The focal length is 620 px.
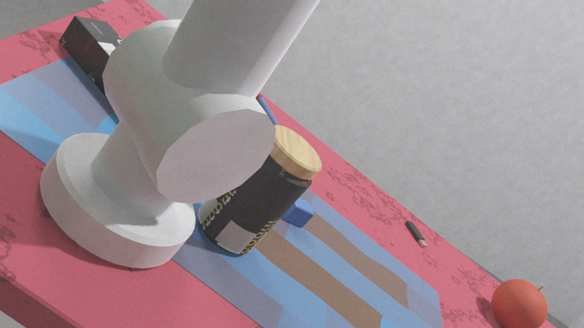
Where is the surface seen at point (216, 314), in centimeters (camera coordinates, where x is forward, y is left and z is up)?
(52.6, 6.4, -12.7)

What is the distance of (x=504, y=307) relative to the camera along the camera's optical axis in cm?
92.4

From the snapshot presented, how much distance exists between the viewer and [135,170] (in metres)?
0.47

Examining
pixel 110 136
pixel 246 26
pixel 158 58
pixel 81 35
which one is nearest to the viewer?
pixel 246 26

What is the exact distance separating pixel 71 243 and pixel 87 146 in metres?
0.09

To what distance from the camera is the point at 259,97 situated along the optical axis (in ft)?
3.18

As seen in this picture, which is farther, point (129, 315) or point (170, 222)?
point (170, 222)

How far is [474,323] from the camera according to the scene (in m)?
0.88

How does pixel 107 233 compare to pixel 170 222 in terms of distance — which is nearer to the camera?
pixel 107 233

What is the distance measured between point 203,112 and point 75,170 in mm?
128

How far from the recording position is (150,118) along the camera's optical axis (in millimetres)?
441

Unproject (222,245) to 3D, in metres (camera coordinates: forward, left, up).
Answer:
(0.593, 0.066, -0.077)

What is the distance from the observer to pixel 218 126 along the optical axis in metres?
0.44

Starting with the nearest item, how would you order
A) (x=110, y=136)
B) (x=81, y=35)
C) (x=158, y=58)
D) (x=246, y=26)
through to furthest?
(x=246, y=26) → (x=158, y=58) → (x=110, y=136) → (x=81, y=35)

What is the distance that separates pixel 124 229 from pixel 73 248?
0.138ft

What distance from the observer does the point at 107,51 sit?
0.67 meters

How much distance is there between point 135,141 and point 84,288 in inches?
4.45

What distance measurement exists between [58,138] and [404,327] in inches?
17.32

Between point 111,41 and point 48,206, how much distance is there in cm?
27.4

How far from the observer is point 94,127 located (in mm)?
616

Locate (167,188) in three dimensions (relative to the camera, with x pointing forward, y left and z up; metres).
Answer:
(0.459, 0.092, -0.018)

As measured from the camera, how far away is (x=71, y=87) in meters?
0.64
